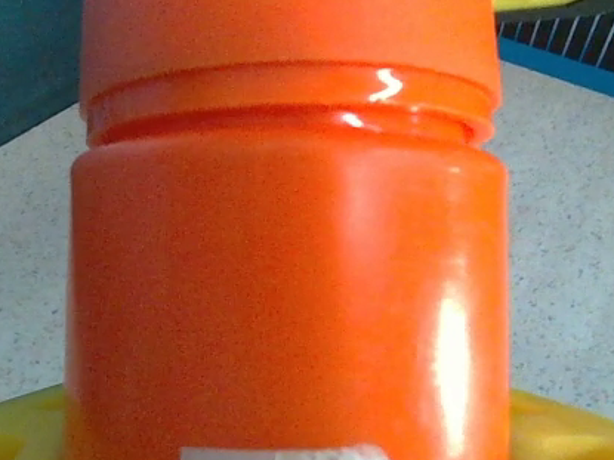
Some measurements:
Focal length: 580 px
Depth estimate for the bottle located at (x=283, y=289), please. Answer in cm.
4.9 cm.
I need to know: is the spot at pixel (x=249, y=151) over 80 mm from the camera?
Nope.
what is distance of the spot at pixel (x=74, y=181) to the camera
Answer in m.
0.059 m.
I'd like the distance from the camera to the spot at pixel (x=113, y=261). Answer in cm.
5.3 cm.
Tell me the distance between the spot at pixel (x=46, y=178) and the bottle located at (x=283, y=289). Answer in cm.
47.3 cm.
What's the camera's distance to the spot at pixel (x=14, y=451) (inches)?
2.6 in.
